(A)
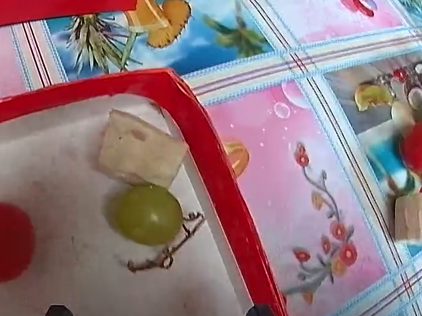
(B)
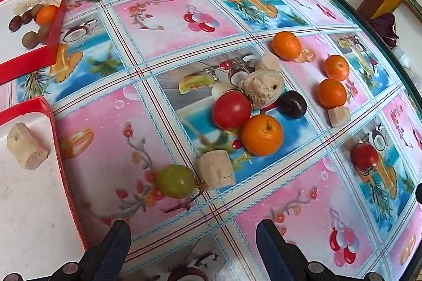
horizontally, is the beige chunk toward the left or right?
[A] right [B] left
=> [B]
